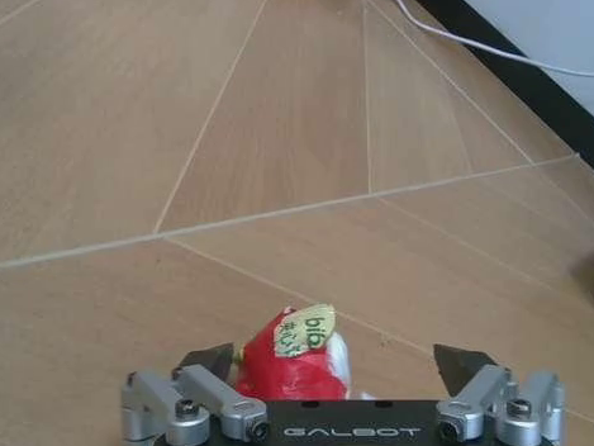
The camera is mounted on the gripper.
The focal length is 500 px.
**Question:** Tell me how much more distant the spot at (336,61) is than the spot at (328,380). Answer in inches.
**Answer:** about 14.9 inches

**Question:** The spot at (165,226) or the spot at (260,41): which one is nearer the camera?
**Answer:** the spot at (165,226)

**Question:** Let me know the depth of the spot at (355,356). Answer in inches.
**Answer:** about 10.9 inches

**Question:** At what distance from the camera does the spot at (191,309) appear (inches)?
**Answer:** about 9.6 inches

